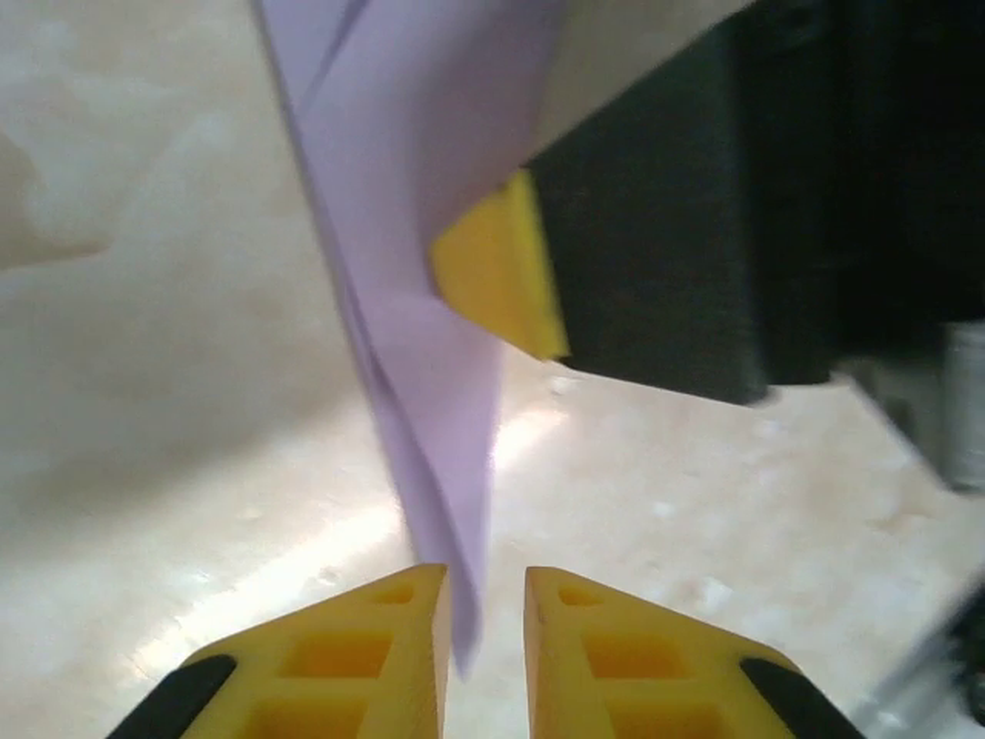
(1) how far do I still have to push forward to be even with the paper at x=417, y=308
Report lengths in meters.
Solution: approximately 0.059 m
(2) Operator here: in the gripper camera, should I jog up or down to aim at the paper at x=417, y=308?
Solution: up
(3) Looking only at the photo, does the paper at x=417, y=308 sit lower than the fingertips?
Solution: no
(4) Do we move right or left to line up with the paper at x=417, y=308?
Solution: left
